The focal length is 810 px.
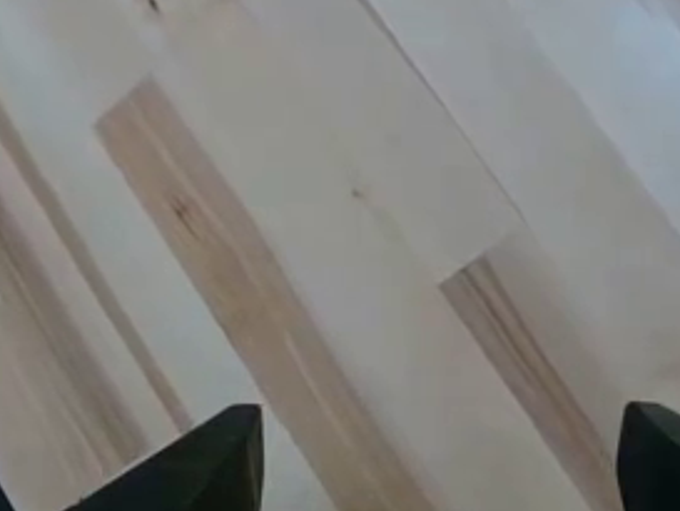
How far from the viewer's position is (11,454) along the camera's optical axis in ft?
1.277

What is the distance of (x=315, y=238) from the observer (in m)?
0.346

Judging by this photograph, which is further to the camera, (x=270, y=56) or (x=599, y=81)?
(x=270, y=56)

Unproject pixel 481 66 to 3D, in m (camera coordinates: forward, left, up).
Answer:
(0.326, -0.057, 0.075)

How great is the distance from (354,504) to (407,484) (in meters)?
0.025

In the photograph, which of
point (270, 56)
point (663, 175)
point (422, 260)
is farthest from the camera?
point (270, 56)

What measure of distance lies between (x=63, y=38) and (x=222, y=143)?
9.6 centimetres

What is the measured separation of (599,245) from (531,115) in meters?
0.058

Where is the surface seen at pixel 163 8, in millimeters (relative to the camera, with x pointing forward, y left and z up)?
(369, 78, 109)

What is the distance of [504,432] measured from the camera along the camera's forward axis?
320 mm

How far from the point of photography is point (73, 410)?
1.245ft

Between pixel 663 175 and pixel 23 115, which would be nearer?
pixel 663 175

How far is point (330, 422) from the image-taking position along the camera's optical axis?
0.342 m

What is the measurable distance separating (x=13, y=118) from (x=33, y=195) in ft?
0.126

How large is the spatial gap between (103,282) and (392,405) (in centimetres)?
14.6

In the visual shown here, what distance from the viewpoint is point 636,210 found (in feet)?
1.007

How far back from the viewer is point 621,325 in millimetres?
307

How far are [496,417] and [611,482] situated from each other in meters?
0.051

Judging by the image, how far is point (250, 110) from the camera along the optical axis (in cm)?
35.6

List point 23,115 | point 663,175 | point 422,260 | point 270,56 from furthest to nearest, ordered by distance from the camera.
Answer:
point 23,115, point 270,56, point 422,260, point 663,175

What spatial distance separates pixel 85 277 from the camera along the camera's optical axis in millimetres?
379

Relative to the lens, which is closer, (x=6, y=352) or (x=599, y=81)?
(x=599, y=81)

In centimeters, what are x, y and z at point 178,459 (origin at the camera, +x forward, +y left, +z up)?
(8.5, 1.7, -2.2)
